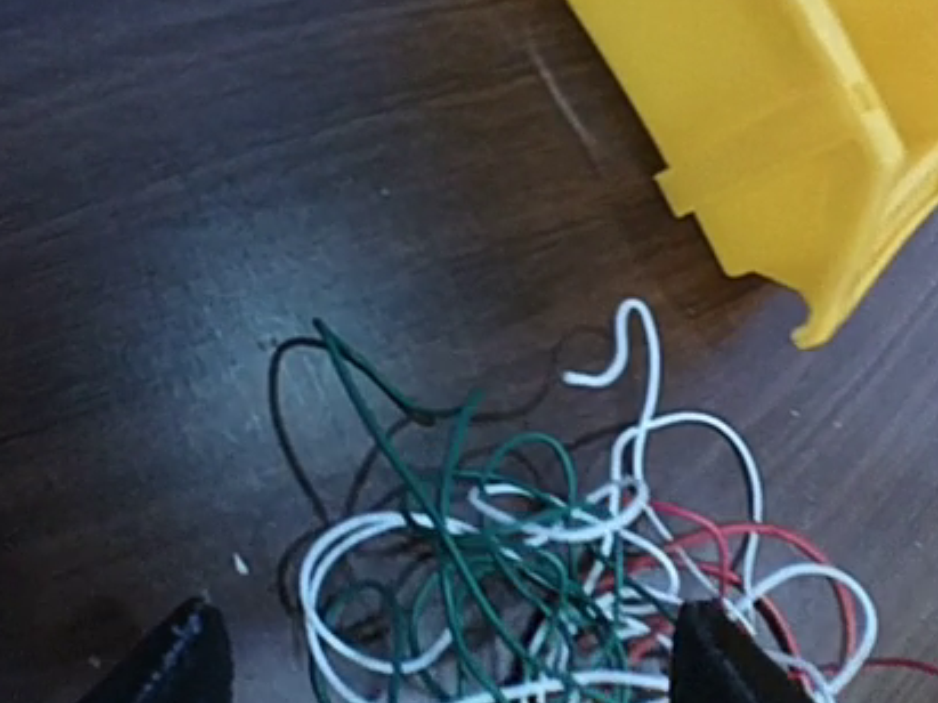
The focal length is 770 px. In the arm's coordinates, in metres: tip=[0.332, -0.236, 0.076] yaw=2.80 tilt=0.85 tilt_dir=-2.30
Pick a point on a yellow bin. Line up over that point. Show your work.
Yellow bin: pixel (811, 76)
Going straight down, the gripper lands at: (324, 591)
Error right in the image ≈ 0.093 m
Error up in the image ≈ 0.113 m
Image right, in the arm's axes = (cos(yaw), sin(yaw)) = (cos(2.80), sin(2.80)) = (-0.942, 0.335)
Image up, in the arm's axes = (-sin(yaw), cos(yaw)) = (-0.335, -0.942)
Move = error right × image right + error up × image up = 0.093 × (-0.942, 0.335) + 0.113 × (-0.335, -0.942) = (-0.125, -0.075) m
Target = tip + move = (0.332, -0.236) + (-0.125, -0.075) = (0.207, -0.311) m
Distance to move = √((-0.125)² + (-0.075)²) = 0.146 m
Lined up already (within 0.02 m)? 0.146 ≥ 0.02, so no
